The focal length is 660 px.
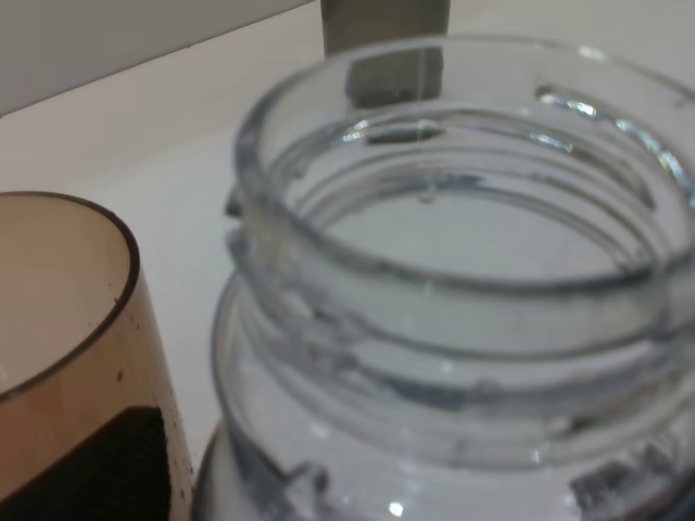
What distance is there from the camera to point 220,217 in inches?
11.35

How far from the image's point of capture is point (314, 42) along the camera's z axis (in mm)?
461

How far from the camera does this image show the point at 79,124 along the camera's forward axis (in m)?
0.360

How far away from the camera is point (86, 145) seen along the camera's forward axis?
0.342 metres

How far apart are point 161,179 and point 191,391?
137 millimetres

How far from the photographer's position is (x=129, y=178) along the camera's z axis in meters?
0.316

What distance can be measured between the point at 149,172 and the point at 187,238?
0.208ft

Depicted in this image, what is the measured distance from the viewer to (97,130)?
1.163 feet

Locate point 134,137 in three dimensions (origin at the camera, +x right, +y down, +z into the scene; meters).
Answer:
(-0.111, -0.063, 0.349)

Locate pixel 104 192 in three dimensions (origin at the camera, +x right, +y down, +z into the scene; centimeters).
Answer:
(-11.2, -3.0, 30.8)

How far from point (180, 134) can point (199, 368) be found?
0.563 feet

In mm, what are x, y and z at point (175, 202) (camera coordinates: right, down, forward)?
(-77, -24, 299)

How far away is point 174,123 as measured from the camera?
36.2 cm

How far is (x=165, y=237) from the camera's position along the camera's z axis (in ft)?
0.913

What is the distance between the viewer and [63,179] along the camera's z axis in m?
0.316
